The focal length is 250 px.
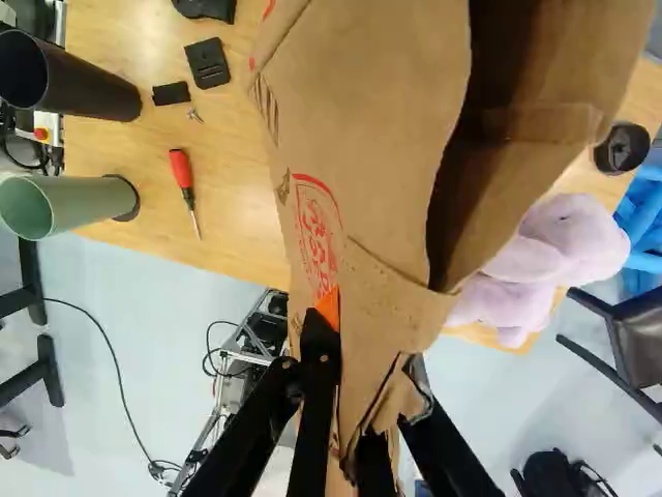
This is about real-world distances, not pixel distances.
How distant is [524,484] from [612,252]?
2205mm

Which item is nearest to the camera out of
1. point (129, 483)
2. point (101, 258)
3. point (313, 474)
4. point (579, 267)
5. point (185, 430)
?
point (313, 474)

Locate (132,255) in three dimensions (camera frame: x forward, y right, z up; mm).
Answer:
(1277, -1082, 15)

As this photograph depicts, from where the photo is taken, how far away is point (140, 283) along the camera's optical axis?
1.33 meters

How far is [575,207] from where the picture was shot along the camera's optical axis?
323 mm

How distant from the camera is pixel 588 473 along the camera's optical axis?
1.65 m

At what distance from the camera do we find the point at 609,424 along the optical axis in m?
1.59

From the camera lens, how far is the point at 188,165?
0.45m

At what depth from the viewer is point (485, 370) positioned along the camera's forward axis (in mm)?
1476

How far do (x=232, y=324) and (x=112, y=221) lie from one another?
102.3cm

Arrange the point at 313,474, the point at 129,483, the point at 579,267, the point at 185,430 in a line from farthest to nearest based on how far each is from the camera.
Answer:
the point at 129,483, the point at 185,430, the point at 579,267, the point at 313,474

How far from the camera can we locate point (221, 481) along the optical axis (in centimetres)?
7.8

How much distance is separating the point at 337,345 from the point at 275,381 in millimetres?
34

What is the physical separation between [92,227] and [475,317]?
0.79 meters

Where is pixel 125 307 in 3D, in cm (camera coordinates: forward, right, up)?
(137.8, -121.3, -27.6)

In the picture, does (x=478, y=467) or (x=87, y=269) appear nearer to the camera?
(x=478, y=467)

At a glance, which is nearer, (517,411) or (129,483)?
(517,411)

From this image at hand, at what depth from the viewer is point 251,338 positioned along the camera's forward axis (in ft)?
2.79

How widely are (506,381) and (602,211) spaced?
1590 millimetres

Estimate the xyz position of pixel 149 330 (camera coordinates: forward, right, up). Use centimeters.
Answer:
(142.5, -111.1, -42.3)

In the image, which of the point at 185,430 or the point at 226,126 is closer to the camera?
the point at 226,126

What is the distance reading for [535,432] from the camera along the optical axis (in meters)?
1.61

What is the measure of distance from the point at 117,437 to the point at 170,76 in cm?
243.2
